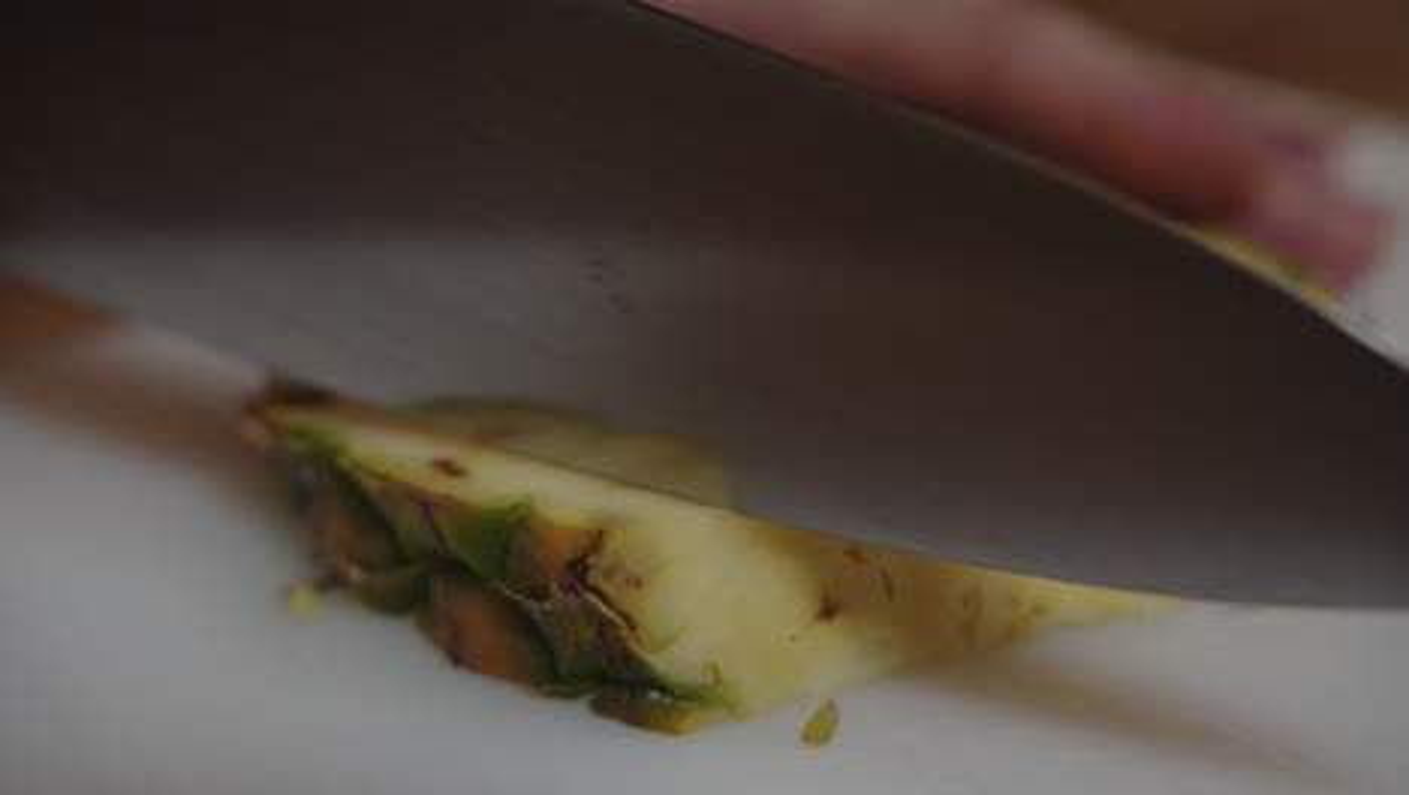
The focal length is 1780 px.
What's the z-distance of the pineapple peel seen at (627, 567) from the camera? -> 0.172 metres
